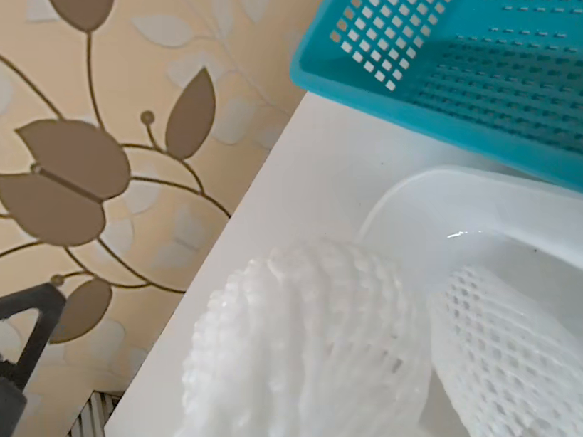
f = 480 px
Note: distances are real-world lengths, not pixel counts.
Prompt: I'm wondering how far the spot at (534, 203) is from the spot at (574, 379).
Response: About 9.0 cm apart.

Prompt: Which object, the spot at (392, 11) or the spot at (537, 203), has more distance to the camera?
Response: It's the spot at (392, 11).

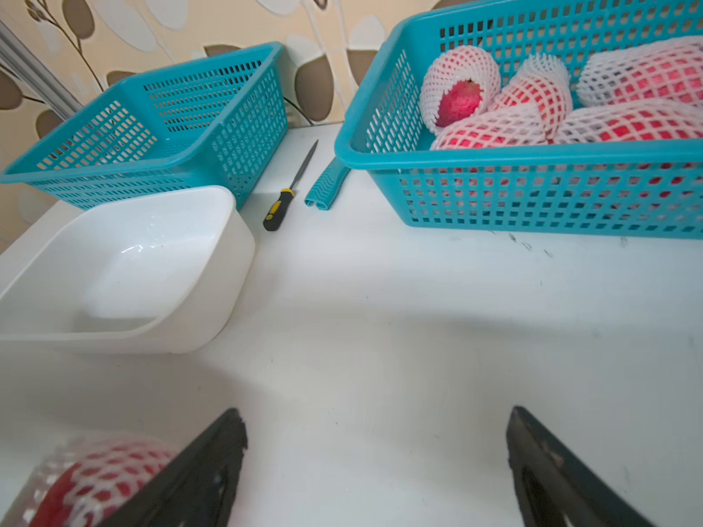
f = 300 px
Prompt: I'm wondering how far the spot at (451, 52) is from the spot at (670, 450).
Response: About 34.7 cm apart.

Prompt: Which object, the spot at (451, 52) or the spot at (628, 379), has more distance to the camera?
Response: It's the spot at (451, 52).

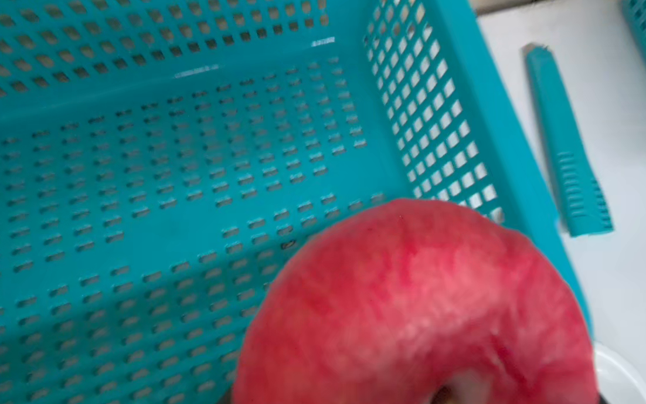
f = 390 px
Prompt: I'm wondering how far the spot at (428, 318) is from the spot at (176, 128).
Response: About 24.7 cm apart.

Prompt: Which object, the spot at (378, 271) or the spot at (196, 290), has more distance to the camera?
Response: It's the spot at (196, 290).

